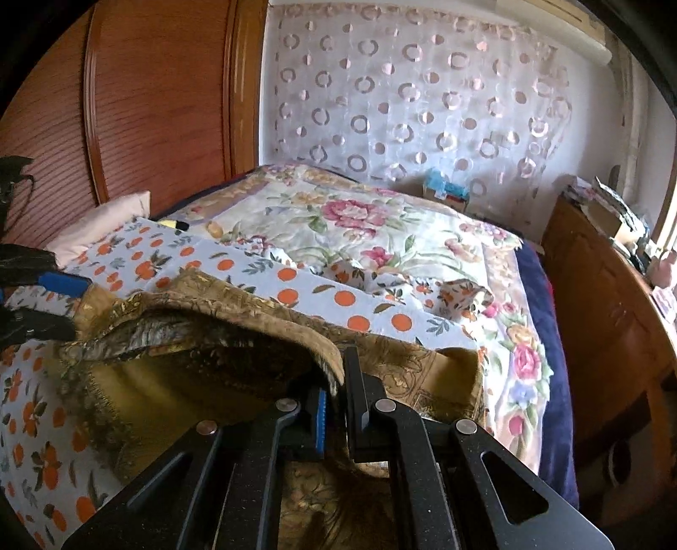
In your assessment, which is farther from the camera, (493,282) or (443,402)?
(493,282)

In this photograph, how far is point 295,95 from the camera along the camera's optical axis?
1657mm

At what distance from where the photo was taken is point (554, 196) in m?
1.357

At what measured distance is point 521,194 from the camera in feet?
4.850

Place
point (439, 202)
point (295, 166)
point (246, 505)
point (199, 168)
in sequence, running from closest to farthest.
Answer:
point (246, 505), point (199, 168), point (295, 166), point (439, 202)

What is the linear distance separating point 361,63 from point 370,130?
541 millimetres

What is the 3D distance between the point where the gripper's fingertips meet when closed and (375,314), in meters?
0.149

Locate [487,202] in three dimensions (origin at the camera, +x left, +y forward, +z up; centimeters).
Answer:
(-107.7, 162.9, 62.4)

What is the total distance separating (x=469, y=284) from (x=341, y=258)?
0.396 m

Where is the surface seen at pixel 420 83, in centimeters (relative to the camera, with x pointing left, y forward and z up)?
(-55.0, 132.2, 139.5)

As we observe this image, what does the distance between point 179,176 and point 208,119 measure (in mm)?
303

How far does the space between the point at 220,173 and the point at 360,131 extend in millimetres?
1103

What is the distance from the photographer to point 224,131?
1045 millimetres

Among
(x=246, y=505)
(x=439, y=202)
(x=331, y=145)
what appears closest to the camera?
(x=246, y=505)

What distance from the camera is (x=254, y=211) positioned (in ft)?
3.150

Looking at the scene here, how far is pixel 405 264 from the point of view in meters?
0.816

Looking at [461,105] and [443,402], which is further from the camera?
[461,105]

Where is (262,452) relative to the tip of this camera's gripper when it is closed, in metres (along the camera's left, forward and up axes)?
(0.023, -0.066, -0.011)

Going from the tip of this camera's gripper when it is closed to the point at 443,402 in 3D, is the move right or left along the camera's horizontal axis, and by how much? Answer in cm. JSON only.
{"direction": "right", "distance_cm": 7.0}

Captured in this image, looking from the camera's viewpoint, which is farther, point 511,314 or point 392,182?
point 392,182

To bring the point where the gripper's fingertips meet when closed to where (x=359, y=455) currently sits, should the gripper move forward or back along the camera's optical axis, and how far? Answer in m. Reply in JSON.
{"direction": "back", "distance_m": 0.061}

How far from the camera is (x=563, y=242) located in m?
1.253

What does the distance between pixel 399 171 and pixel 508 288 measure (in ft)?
4.422

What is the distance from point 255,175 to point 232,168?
0.554ft

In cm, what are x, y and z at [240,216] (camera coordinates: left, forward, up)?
(37.0, 91.3, 26.9)

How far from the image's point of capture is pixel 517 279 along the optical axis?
0.828 m

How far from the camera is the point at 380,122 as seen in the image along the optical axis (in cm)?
161.3
